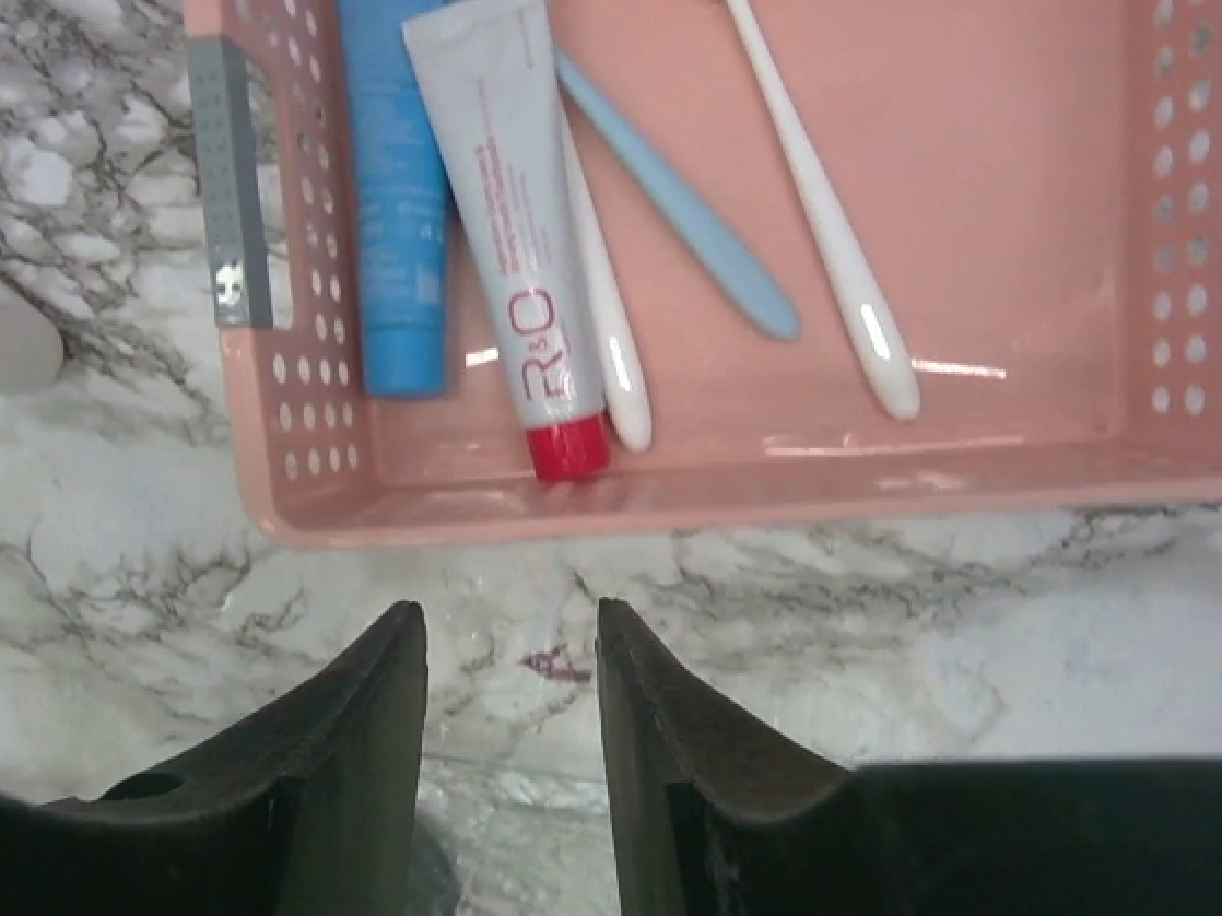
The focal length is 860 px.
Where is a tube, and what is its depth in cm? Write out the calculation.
Location: (398, 173)
Edges: (355, 188), (444, 186)
Span in the image = √((444 - 355)² + (188 - 186)²) = 89 px
True span ≈ 3.0 cm
Distance from the camera = focal length × true span / span in the image = 860 × 3.0 / 89 = 29.0 cm
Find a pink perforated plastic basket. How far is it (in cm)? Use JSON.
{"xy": [1026, 141], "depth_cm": 28.4}
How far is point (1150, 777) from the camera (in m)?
0.034
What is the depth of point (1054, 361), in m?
0.292
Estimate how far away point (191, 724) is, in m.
0.350
